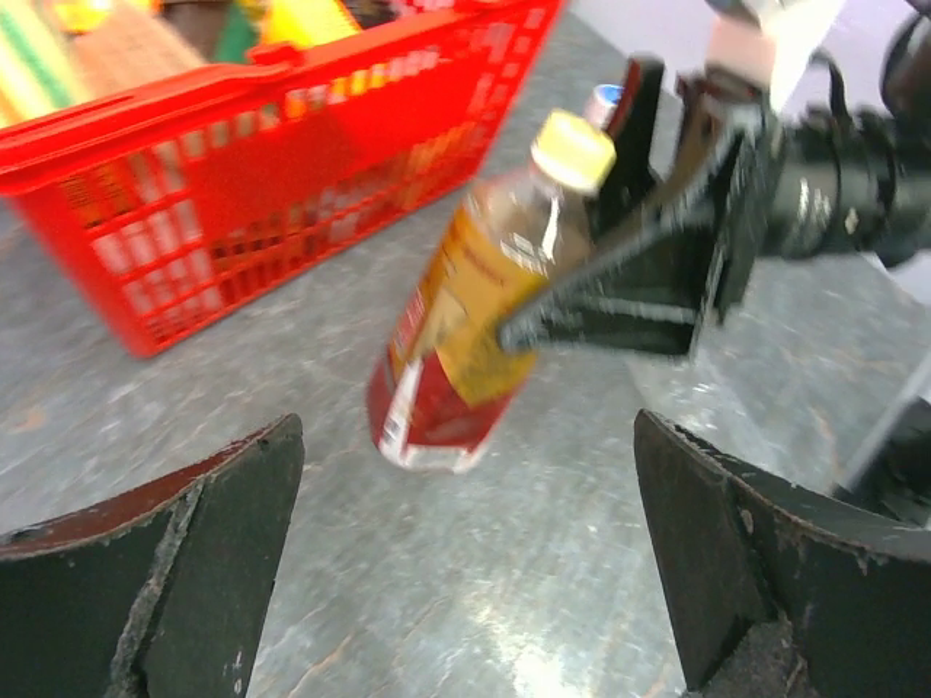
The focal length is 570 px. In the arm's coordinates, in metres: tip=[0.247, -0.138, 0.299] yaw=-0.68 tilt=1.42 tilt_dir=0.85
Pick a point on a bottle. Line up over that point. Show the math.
Bottle: at (444, 384)
Spot straight below the gripper: (383, 595)
Offset right in the image ≈ 0.010 m
Offset up in the image ≈ 0.063 m
Image right, in the arm's axes = (cos(yaw), sin(yaw)) = (cos(-0.68), sin(-0.68)) = (0.778, -0.629)
Image up, in the arm's axes = (-sin(yaw), cos(yaw)) = (0.629, 0.778)
Move = offset right × image right + offset up × image up = 0.010 × (0.778, -0.629) + 0.063 × (0.629, 0.778) = (0.047, 0.043) m
Goal = tip + move = (0.247, -0.138) + (0.047, 0.043) = (0.294, -0.095) m
Distance to move = √(0.047² + 0.043²) = 0.064 m
Lined up before moving (within 0.02 m)? 0.064 ≥ 0.02, so no
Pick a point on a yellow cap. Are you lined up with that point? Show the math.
Yellow cap: at (570, 151)
Spot straight below the gripper: (383, 595)
Offset right in the image ≈ 0.042 m
Offset up in the image ≈ 0.117 m
Image right, in the arm's axes = (cos(yaw), sin(yaw)) = (cos(-0.68), sin(-0.68)) = (0.778, -0.629)
Image up, in the arm's axes = (-sin(yaw), cos(yaw)) = (0.629, 0.778)
Move = offset right × image right + offset up × image up = 0.042 × (0.778, -0.629) + 0.117 × (0.629, 0.778) = (0.106, 0.065) m
Goal = tip + move = (0.247, -0.138) + (0.106, 0.065) = (0.353, -0.073) m
Distance to move = √(0.106² + 0.065²) = 0.124 m
Lined up (within 0.02 m)? 0.124 ≥ 0.02, so no
